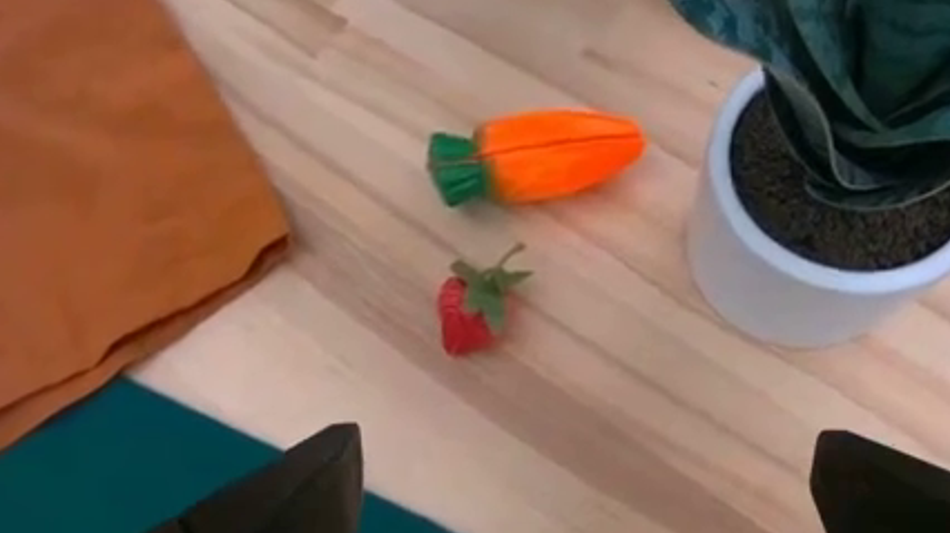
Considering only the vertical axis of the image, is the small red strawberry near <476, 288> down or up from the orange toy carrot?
down

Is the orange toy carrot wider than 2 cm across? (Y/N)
Y

